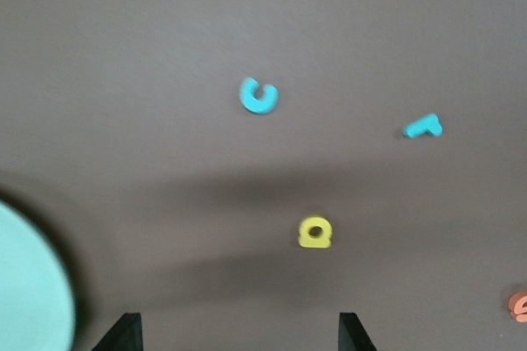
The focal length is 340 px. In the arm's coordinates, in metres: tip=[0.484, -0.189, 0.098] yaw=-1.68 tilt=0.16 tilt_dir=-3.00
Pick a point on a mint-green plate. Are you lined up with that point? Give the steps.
Mint-green plate: at (16, 286)
Where the gripper would land: (243, 238)
Gap right in the picture ≈ -0.177 m
Gap up in the picture ≈ -0.028 m
Picture right, in the arm's axes = (cos(yaw), sin(yaw)) = (cos(-1.68), sin(-1.68)) = (-0.109, -0.994)
Picture up, in the arm's axes = (-sin(yaw), cos(yaw)) = (0.994, -0.109)
Move = gap right · picture right + gap up · picture up = -0.177 · (-0.109, -0.994) + (-0.028) · (0.994, -0.109) = (-0.009, 0.179) m
Target = tip + move = (0.484, -0.189) + (-0.009, 0.179) = (0.475, -0.010) m
Distance to move = √((-0.009)² + 0.179²) = 0.179 m
Lined up (within 0.02 m)? 0.179 ≥ 0.02, so no
